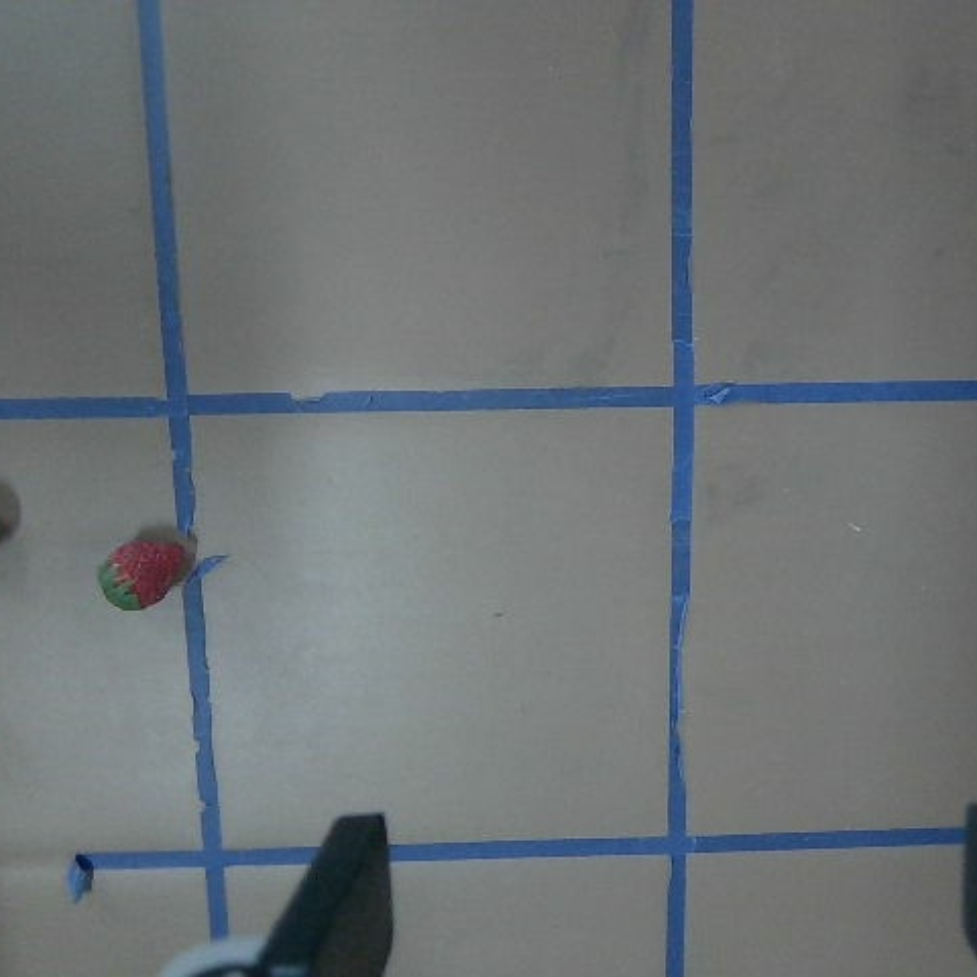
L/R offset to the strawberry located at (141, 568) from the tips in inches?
left by 9.0
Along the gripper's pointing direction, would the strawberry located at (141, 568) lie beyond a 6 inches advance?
yep
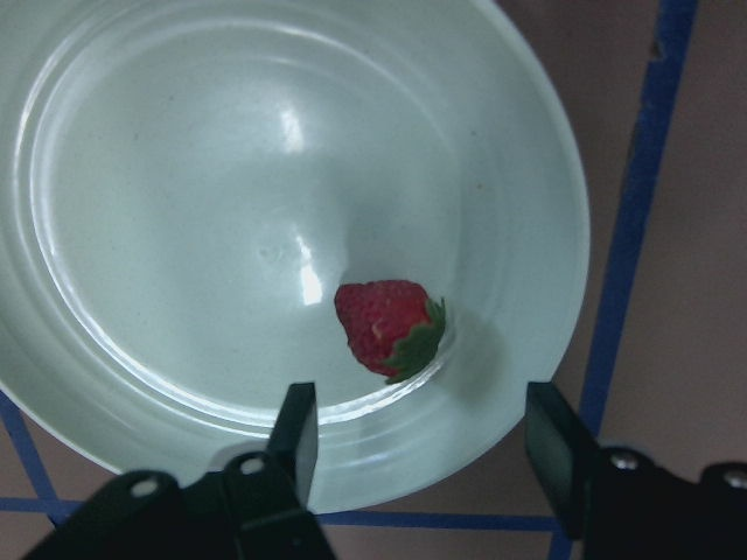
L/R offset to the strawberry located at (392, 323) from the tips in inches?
left by 0.3
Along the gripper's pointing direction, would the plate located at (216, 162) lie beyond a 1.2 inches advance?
nope
